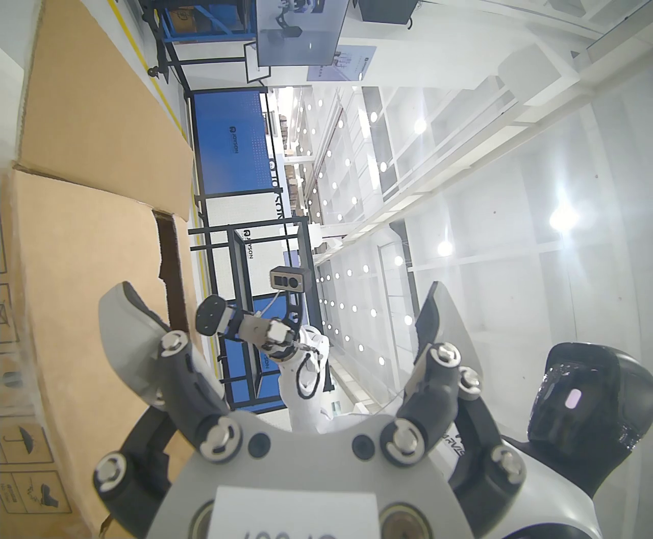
- Checking: how far is pixel x=158, y=475 from my camera right now?
- Roughly 0.07 m from the viewpoint.
- Please tell me whether pixel x=303, y=367 or pixel x=406, y=81 is farther from the camera.
- Pixel x=406, y=81, by depth.
- Say the depth of pixel x=503, y=22.
- Maybe 2.56 m.
- What distance separates pixel x=456, y=33 from the camera?
- Pixel x=456, y=33 sits about 2.58 m away.
- farther from camera: pixel x=520, y=344 than pixel x=444, y=55? True or false?
- True.
- Tell me how far it is between pixel x=520, y=344 and pixel x=303, y=367.
- roughly 5.73 m
